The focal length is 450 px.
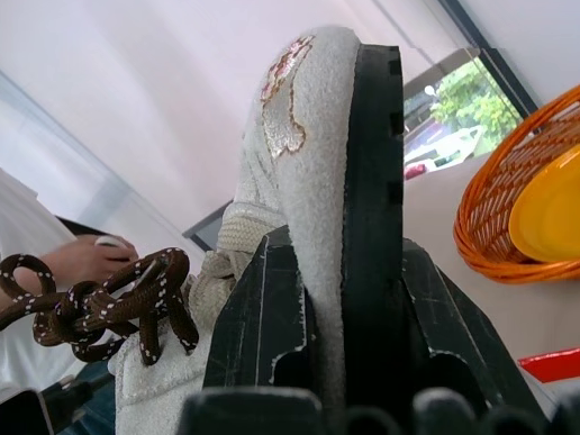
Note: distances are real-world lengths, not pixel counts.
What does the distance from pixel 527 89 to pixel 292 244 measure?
2.893 ft

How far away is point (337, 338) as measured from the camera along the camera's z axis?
0.210 ft

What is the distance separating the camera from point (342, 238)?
67mm

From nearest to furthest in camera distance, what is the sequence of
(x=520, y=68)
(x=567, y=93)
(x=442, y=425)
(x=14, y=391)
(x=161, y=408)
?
(x=442, y=425) < (x=161, y=408) < (x=14, y=391) < (x=567, y=93) < (x=520, y=68)

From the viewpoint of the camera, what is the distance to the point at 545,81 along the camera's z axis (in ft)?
2.518

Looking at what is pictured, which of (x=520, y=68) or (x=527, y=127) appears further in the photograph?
(x=520, y=68)

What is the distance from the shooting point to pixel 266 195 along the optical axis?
11.2 cm

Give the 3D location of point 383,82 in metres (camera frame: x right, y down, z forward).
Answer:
(0.016, -0.024, 0.077)

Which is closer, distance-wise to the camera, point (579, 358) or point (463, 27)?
point (579, 358)

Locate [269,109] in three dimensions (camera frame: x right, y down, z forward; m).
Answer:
(-0.004, -0.020, 0.083)

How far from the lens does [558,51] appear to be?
2.355ft

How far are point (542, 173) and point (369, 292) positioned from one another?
0.486m

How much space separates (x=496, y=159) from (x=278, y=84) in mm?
501

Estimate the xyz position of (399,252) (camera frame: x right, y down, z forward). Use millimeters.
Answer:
(16, 5, 66)

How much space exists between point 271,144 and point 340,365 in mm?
40

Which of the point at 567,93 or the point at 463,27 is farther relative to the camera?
the point at 463,27

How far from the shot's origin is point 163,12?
1.043 m

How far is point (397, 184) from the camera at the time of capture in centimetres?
6.9

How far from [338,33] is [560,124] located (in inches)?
19.78

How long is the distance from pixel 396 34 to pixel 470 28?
141 mm

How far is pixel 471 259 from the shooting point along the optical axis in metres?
0.420

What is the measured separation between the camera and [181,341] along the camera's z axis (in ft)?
0.356

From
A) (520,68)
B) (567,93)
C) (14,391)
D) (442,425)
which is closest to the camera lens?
(442,425)
